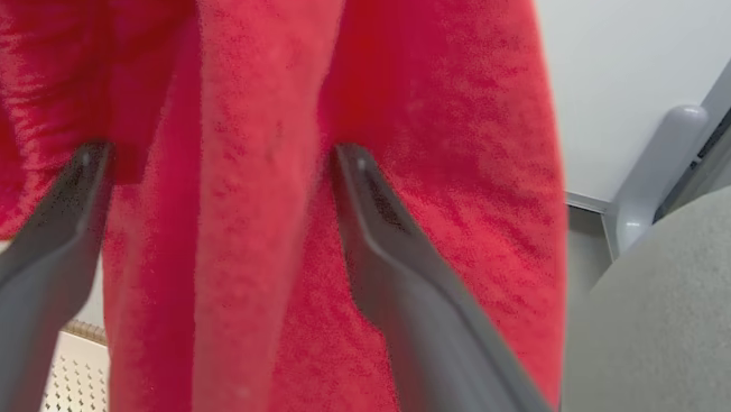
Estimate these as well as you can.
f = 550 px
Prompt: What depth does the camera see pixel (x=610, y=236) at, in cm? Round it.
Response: 78 centimeters

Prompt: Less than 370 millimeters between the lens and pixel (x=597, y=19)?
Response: No

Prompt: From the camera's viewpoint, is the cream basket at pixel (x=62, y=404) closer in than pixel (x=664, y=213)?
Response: Yes

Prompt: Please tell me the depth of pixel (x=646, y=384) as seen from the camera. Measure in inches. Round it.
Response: 16 inches

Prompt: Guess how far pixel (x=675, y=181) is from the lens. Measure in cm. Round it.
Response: 75 centimeters

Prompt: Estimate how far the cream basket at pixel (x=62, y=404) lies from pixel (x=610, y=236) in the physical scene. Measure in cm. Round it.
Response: 67 centimeters

